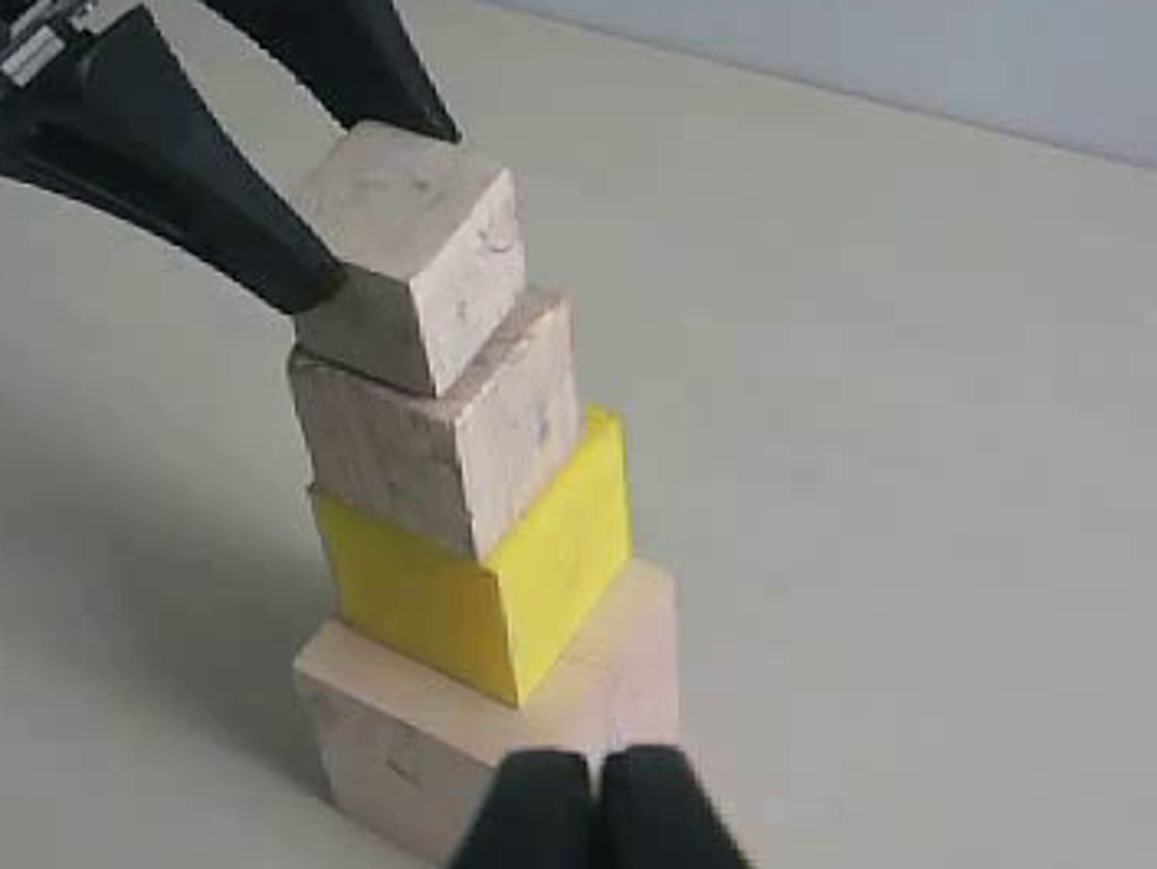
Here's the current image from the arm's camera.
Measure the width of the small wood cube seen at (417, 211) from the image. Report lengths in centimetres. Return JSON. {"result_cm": 5.2}
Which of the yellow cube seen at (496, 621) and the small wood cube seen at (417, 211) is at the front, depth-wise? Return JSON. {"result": "small wood cube"}
